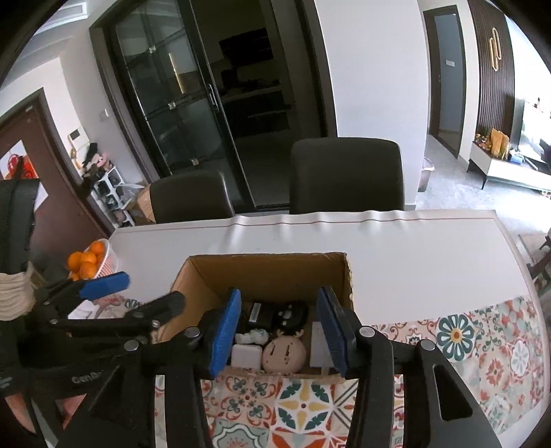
(1) Who's farther from the camera here, the spot at 204,354 or the spot at 436,315?
Solution: It's the spot at 436,315.
(2) please estimate depth for the spot at 246,189
Solution: Roughly 1.681 metres from the viewpoint.
(3) From where the camera is, is the spot at 325,357 the more distant one compared to the spot at 427,295? True or false?
Solution: false
